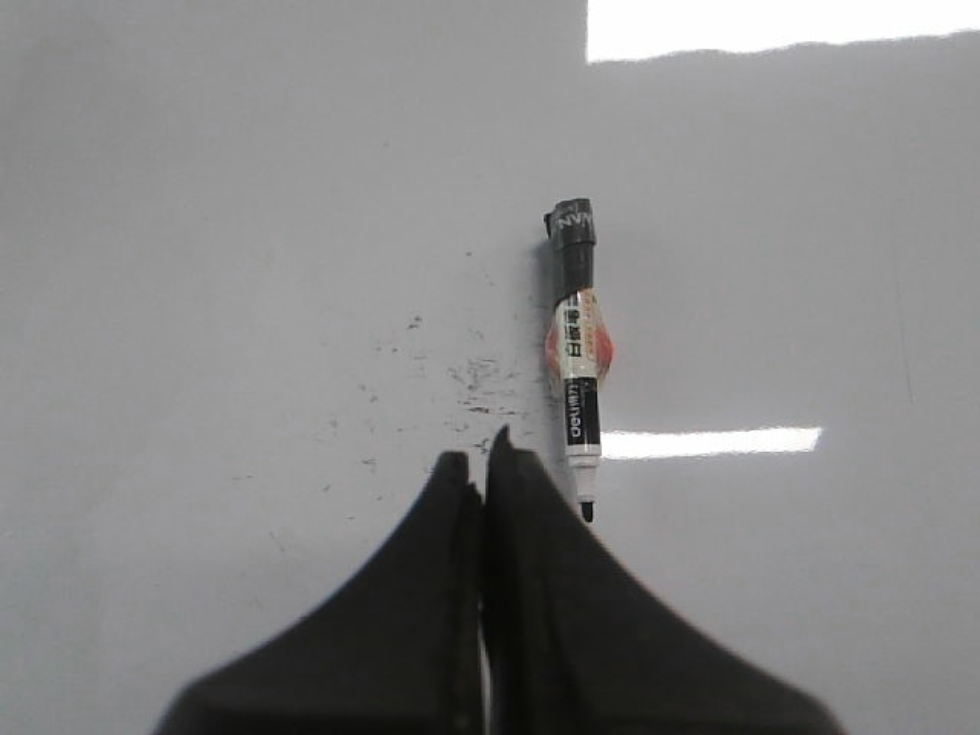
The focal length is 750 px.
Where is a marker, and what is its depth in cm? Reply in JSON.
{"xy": [576, 345], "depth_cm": 31.5}
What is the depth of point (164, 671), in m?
0.317
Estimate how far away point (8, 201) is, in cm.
36.3
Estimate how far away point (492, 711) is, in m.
0.096
